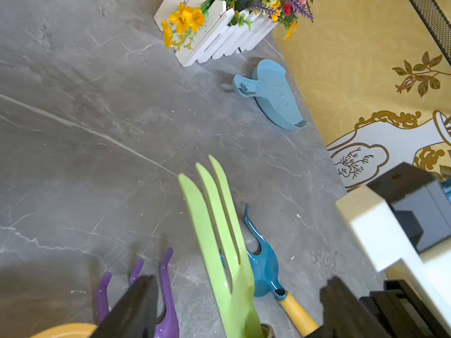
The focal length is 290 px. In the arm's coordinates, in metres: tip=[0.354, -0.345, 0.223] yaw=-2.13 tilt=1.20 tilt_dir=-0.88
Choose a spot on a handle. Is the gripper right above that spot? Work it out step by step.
Handle: pixel (296, 317)
Spot straight below the gripper: (67, 325)
Error right in the picture ~ 0.260 m
Error up in the picture ~ 0.015 m
Picture right, in the arm's axes = (cos(yaw), sin(yaw)) = (cos(-2.13), sin(-2.13)) = (-0.531, -0.848)
Picture up, in the arm's axes = (-sin(yaw), cos(yaw)) = (0.848, -0.531)
Move = error right * picture right + error up * picture up = 0.260 * (-0.531, -0.848) + 0.015 * (0.848, -0.531) = (-0.125, -0.228) m
Goal = tip + move = (0.354, -0.345) + (-0.125, -0.228) = (0.229, -0.573) m
Distance to move = sqrt((-0.125)**2 + (-0.228)**2) = 0.260 m
Lined up (within 0.02 m)? 0.260 >= 0.02, so no
